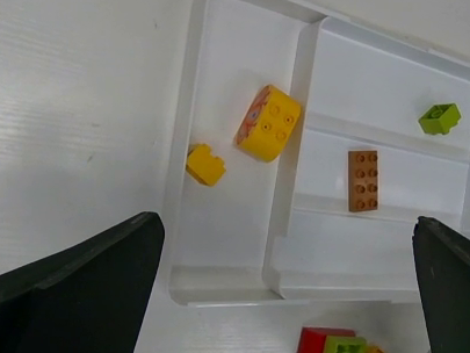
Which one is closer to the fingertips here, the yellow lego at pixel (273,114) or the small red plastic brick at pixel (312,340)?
yellow lego
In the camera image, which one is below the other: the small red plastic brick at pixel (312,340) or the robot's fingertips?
the small red plastic brick at pixel (312,340)
